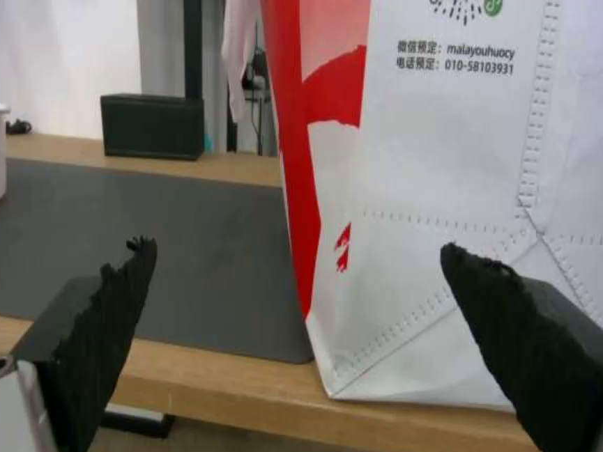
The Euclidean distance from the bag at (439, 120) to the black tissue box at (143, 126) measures 67 cm.
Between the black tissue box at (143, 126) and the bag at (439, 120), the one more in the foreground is the bag.
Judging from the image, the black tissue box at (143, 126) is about 21 cm long.
